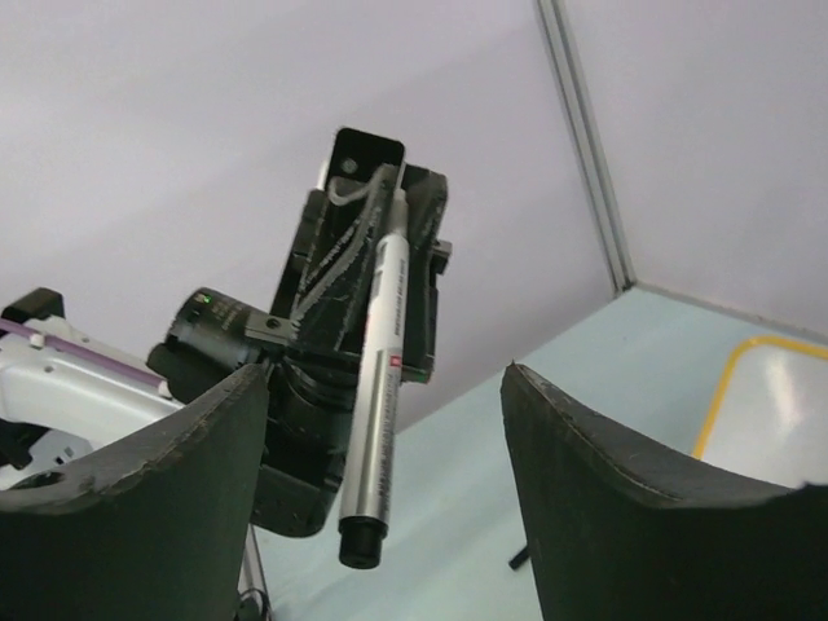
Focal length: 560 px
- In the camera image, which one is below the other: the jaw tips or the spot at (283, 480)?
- the spot at (283, 480)
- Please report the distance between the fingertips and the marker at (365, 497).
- roughly 3.8 cm
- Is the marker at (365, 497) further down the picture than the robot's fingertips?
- yes
